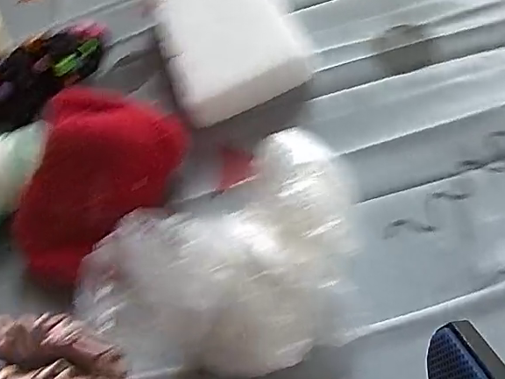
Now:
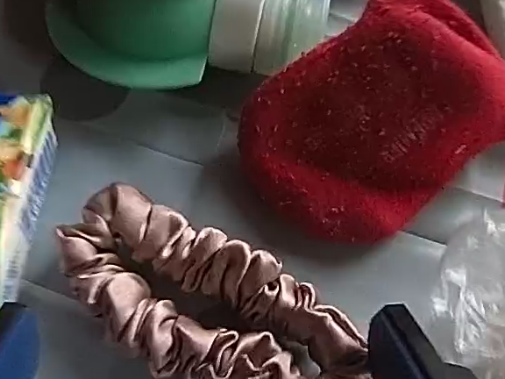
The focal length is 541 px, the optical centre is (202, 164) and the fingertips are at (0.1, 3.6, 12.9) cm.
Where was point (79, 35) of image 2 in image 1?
out of view
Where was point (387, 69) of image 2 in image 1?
[60, 168]
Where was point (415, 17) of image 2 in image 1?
[63, 125]
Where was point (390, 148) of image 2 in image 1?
[92, 212]
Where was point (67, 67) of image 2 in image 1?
out of view
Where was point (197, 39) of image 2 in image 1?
out of view
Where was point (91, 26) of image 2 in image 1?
out of view
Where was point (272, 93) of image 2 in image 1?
[18, 223]
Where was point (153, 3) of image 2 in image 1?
out of view
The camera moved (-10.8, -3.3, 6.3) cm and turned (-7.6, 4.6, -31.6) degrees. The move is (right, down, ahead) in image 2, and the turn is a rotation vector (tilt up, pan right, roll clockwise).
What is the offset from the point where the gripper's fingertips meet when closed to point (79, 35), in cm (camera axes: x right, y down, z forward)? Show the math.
In image 1: out of view, so can't triangulate
Depth by eye ≈ 16.3 cm
Right of the camera = (x − centre x) × depth / focal length = (79 − 202) × 16.3 / 541 = -3.7 cm
Down from the camera = (y − centre y) × depth / focal length = (35 − 164) × 16.3 / 541 = -3.9 cm
Offset = (right, down, depth) − fingertips = (-3.7, -3.9, 16.3) − (0.1, 3.6, 12.9) = (-3.8, -7.5, 3.4) cm
Is that point where the fingertips would close? no
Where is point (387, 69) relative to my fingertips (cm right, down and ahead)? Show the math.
In image 1: (60, 168)
Lens distortion: large, but it mostly cancels out here
Corrected for the turn = (60, 168) rotated by (7.6, -4.6, 31.6) degrees = (51, 8)
Parallax in x = 51 − 387 = -336 px
Pixels from centre = 51 − 202 = -151 px
Depth = (focal length × move right − pixels from centre × move ahead) / parallax = (541 × (-10.8) − (-151) × 6.3) / (-336) = (-5842.8 − (-951.3)) / (-336) = -4891.5 / (-336) = 14.6 cm
Right of the camera ≈ 5.3 cm
Down from the camera ≈ -2.7 cm
Offset = (right, down, depth) − fingertips = (5.3, -2.7, 14.6) − (0.1, 3.6, 12.9) = (5.2, -6.3, 1.7) cm
Is that point where the fingertips would close? no
